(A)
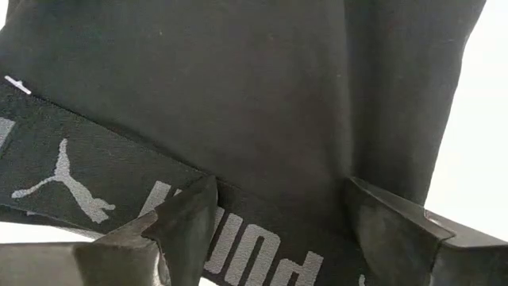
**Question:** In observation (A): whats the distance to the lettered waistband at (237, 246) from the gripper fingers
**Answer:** about 0.029 m

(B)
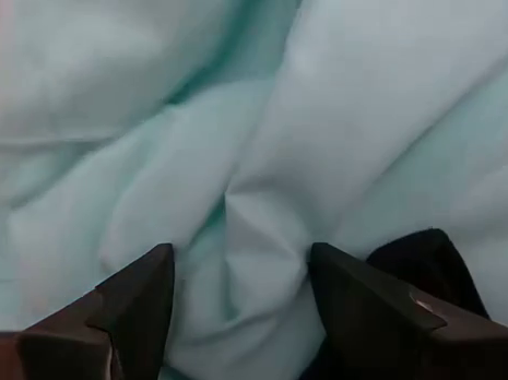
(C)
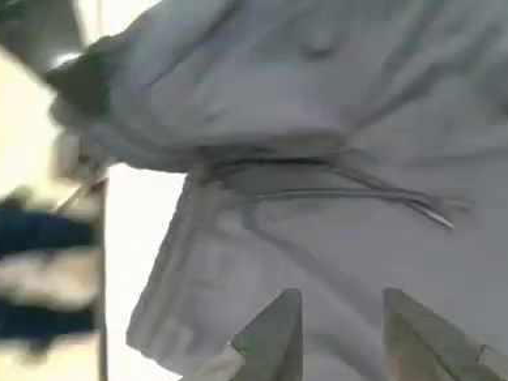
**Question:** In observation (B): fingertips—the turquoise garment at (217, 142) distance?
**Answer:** about 0.039 m

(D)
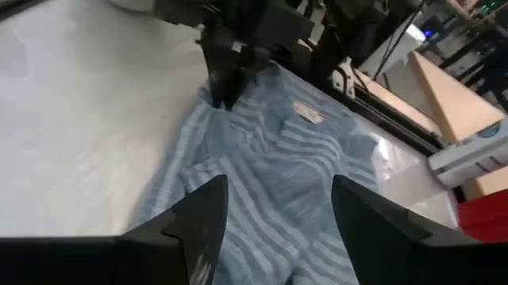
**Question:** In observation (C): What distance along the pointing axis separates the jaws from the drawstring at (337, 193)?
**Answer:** about 0.241 m

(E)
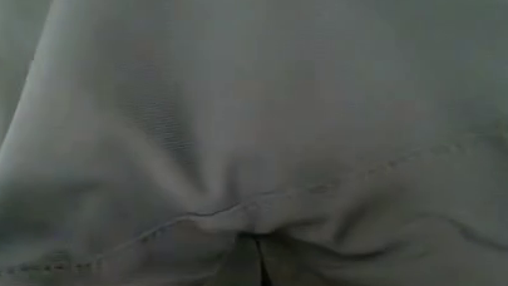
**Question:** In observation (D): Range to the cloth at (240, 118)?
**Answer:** about 0.305 m

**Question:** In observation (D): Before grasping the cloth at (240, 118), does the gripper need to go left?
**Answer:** yes

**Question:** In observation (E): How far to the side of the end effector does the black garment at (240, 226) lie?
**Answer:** left by 0.004 m

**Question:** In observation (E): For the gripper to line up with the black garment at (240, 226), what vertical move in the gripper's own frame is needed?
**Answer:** up by 0.009 m

